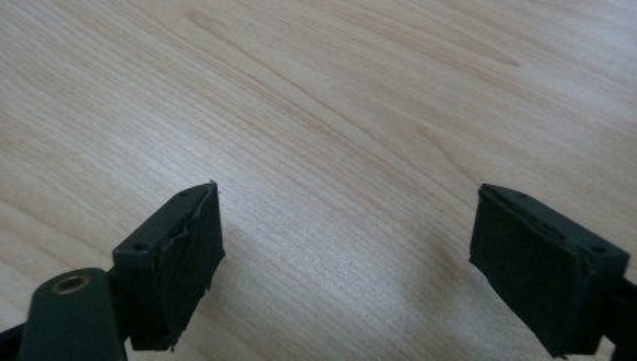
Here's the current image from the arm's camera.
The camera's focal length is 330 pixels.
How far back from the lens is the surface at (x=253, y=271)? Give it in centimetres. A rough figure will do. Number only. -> 11
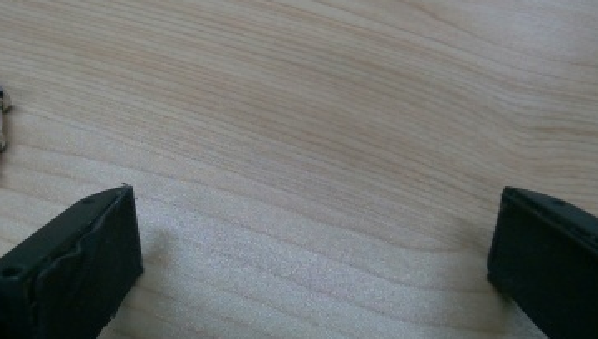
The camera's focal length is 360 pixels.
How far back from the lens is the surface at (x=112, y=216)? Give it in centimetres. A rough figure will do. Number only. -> 7
